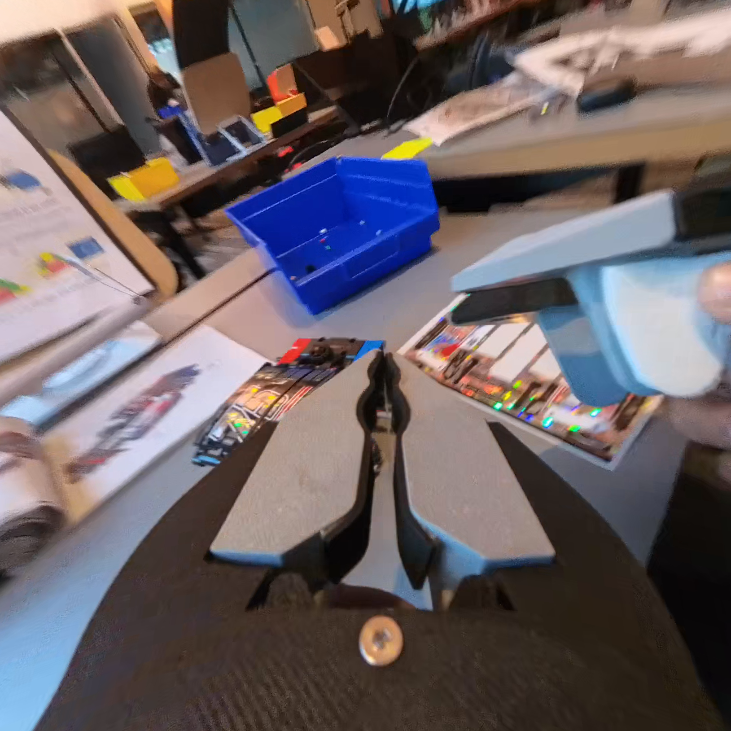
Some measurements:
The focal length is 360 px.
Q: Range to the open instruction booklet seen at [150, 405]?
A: 423 mm.
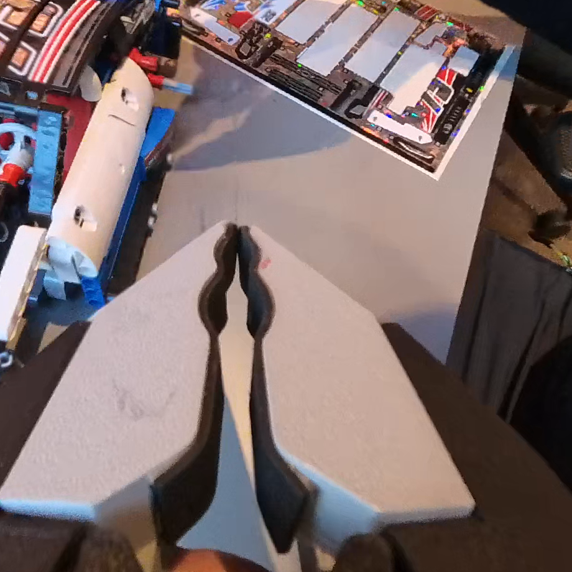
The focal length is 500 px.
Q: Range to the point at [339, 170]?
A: 270 mm.
